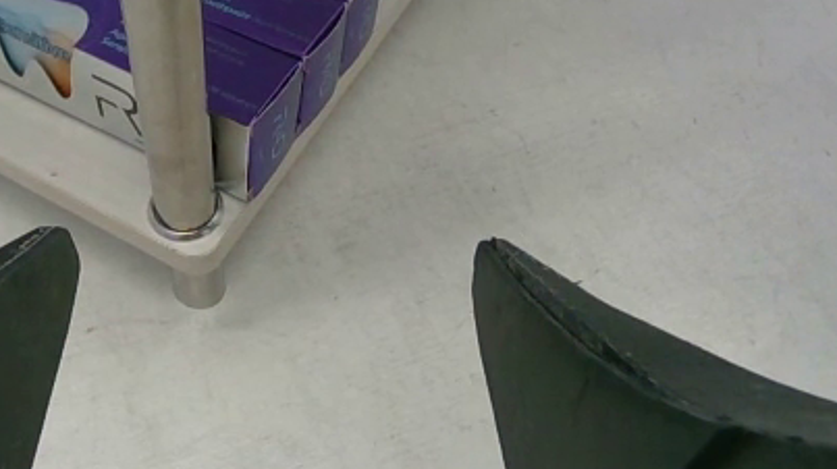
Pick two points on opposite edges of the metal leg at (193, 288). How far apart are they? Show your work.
Actual span: about 2.3 cm
Opposite edges: (175, 290), (225, 287)
Span in pixels = sqrt((225 - 175)^2 + (290 - 287)^2) = 50 px
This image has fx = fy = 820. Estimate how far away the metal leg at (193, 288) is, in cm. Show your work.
Distance from the camera = focal length * actual span / span in pixels = 820 * 2.3 / 50 = 37.7 cm
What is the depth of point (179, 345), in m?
0.368
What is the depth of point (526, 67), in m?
0.480
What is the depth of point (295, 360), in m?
0.366
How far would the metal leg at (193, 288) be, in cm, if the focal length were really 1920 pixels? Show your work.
Distance from the camera = focal length * actual span / span in pixels = 1920 * 2.3 / 50 = 88.3 cm
